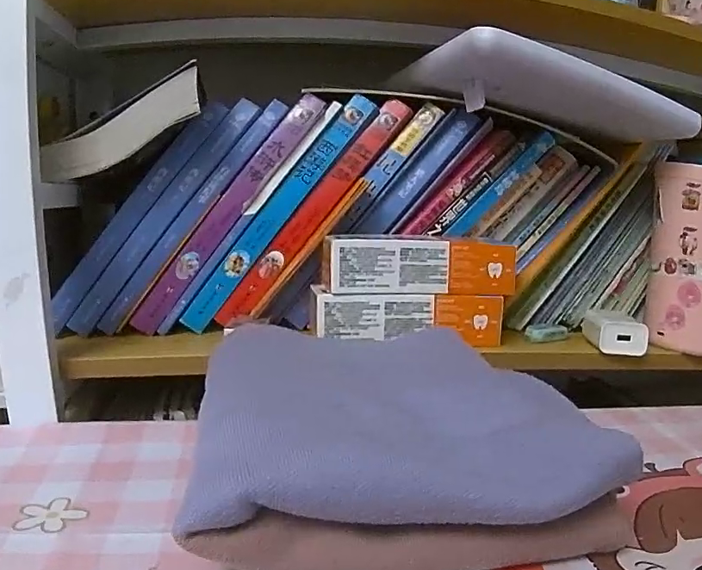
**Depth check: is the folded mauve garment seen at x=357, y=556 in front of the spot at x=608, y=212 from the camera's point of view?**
Yes.

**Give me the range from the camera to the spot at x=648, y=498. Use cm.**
32.5 cm.

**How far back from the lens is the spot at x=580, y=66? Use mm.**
422 mm.

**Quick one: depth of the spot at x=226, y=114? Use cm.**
50.2 cm.

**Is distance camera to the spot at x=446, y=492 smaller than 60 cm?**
Yes.

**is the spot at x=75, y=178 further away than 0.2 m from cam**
Yes.

